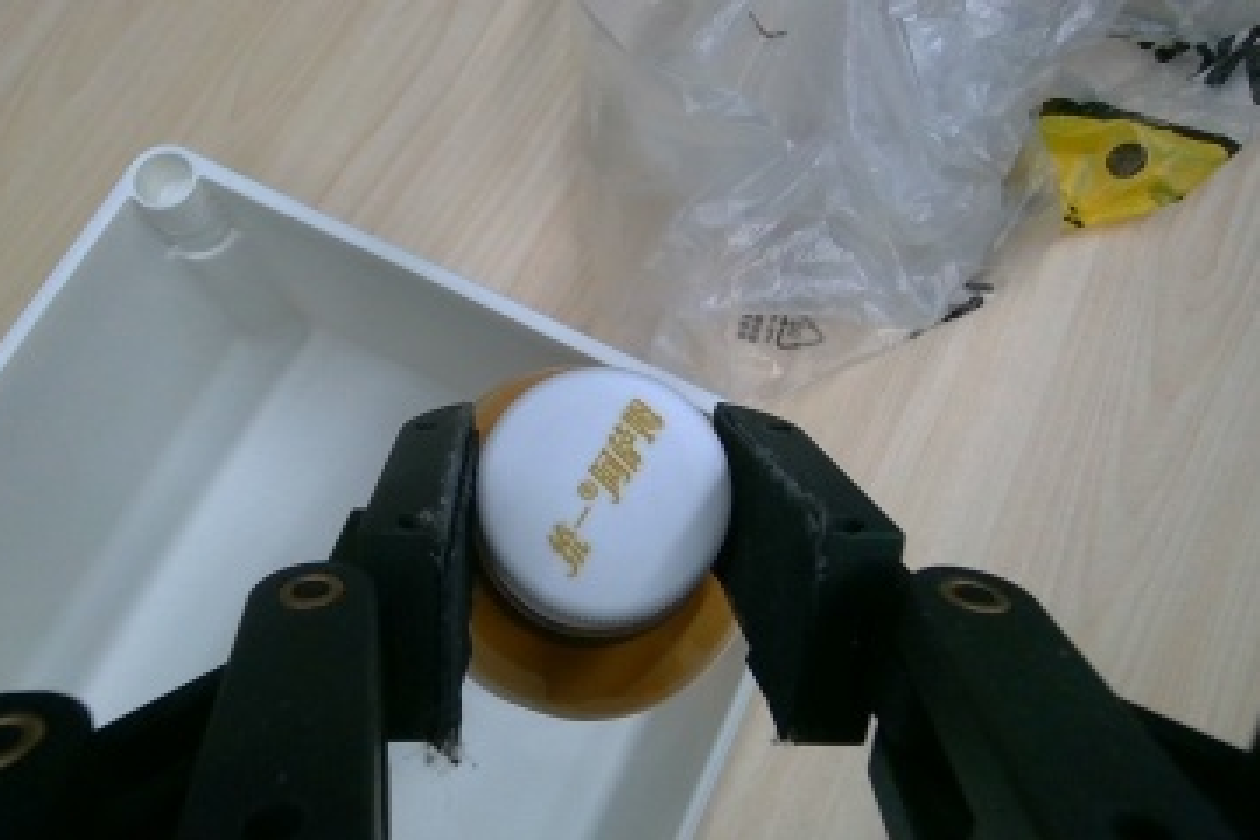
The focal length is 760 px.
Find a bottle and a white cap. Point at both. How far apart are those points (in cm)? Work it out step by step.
Bottle: pixel (603, 621), depth ~ 8.7 cm
White cap: pixel (603, 470), depth ~ 9.1 cm
Offset in the image plane ~ 1.7 cm
Depth offset = 9.1 - 8.7 = 0.4 cm
Total distance = sqrt(offset in the image plane**2 + depth offset**2) = sqrt(1.7**2 + 0.4**2) = 1.7 cm
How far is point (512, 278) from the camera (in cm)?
27.7
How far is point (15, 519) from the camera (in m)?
0.209
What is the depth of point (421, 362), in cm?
25.1
